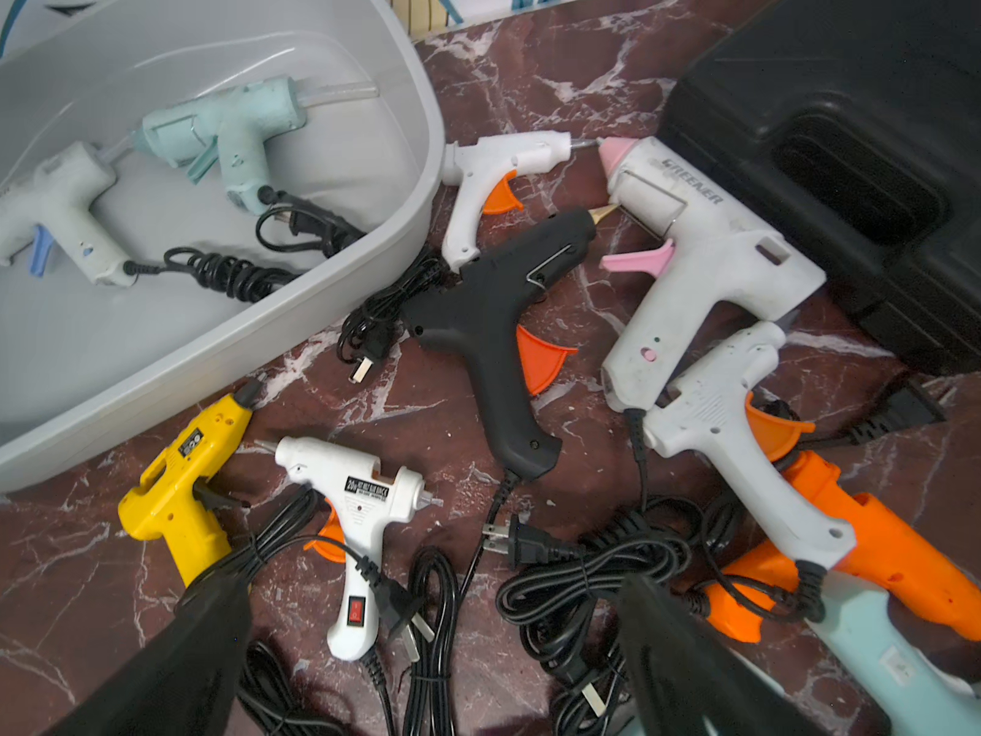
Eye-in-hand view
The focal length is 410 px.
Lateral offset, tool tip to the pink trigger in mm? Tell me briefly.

Probably 144 mm to the right.

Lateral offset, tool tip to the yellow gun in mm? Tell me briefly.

Probably 189 mm to the left.

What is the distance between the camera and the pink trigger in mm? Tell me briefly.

Roughly 279 mm from the viewpoint.

